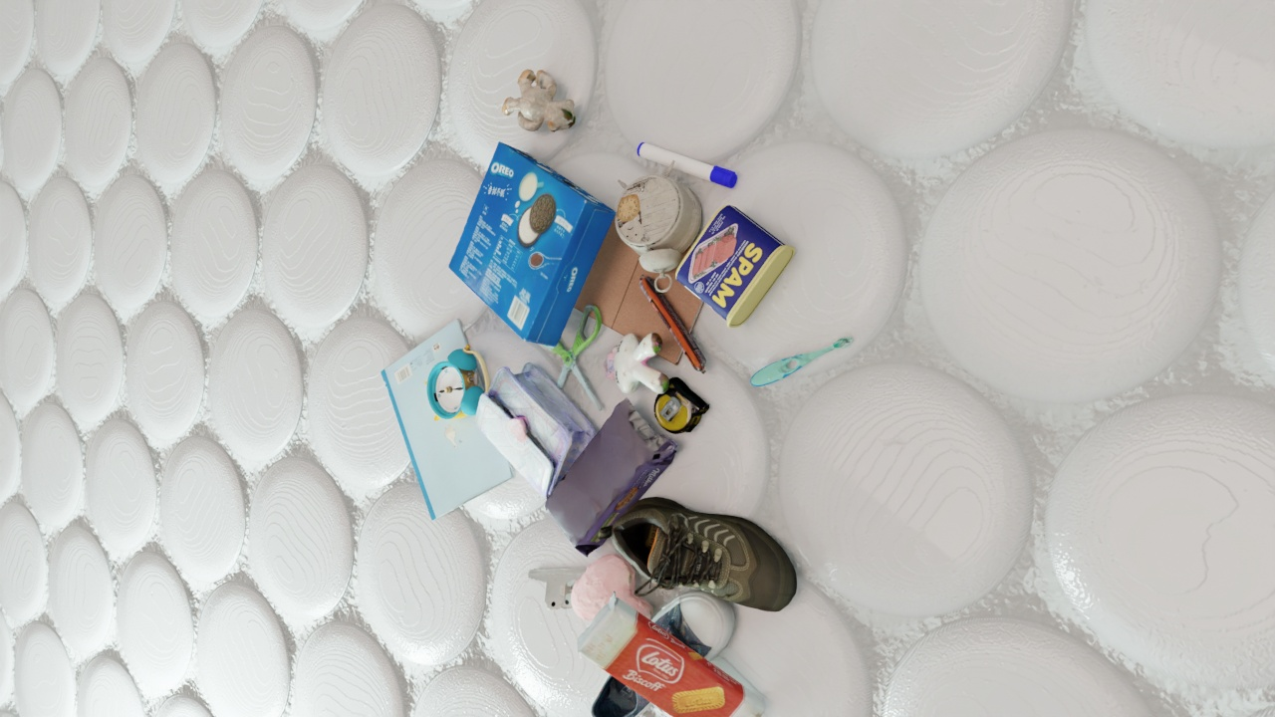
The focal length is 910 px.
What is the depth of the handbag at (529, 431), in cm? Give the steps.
Edges: (492, 377), (571, 465)
True size ≈ 15.9 cm
Apparent size = √((571 − 492)² + (465 − 377)²) = 118 px
Distance = focal length × true size ÷ apparent size = 910 × 15.9 ÷ 118 = 122.6 cm
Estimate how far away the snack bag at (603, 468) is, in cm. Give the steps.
Edges: (651, 425), (561, 529)
True size ≈ 17.7 cm
Apparent size = √((651 − 561)² + (529 − 425)²) = 138 px
Distance = focal length × true size ÷ apparent size = 910 × 17.7 ÷ 138 = 116.7 cm
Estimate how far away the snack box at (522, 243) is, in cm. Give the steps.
Edges: (560, 174), (497, 314)
True size ≈ 20.4 cm
Apparent size = √((560 − 497)² + (314 − 174)²) = 154 px
Distance = focal length × true size ÷ apparent size = 910 × 20.4 ÷ 154 = 120.5 cm
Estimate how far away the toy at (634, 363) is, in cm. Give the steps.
Edges: (611, 375), (667, 376)
True size ≈ 7.0 cm
Apparent size = √((667 − 611)² + (376 − 375)²) = 56 px
Distance = focal length × true size ÷ apparent size = 910 × 7.0 ÷ 56 = 113.8 cm
